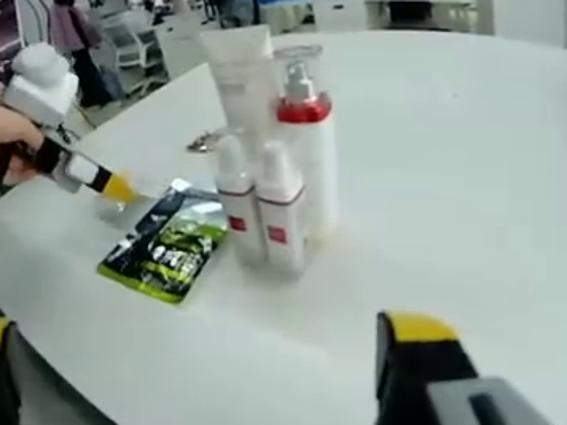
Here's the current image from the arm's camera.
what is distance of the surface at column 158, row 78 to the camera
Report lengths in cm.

315.6 cm

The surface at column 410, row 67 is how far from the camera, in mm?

642 mm

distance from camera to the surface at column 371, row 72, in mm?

647 mm

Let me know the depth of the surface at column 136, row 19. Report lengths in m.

2.754 m

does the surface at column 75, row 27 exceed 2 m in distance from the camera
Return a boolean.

True

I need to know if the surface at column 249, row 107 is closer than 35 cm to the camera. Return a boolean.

True

